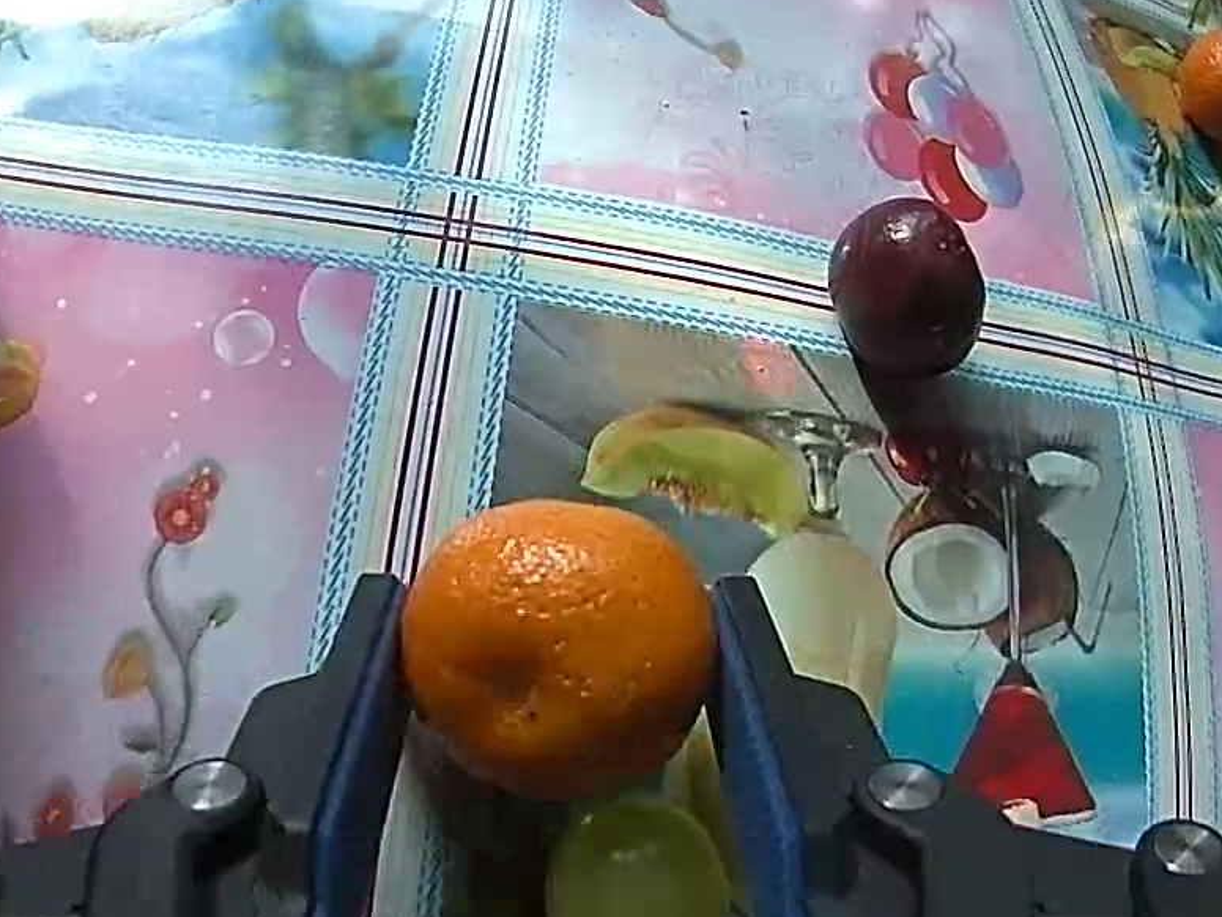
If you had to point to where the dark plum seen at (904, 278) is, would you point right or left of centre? right
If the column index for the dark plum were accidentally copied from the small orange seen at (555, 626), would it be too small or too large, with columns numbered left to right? too small
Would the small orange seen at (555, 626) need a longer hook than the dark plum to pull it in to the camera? no
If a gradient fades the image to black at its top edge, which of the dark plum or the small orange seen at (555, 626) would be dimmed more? the dark plum
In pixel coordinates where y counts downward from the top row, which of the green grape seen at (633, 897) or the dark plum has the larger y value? the green grape
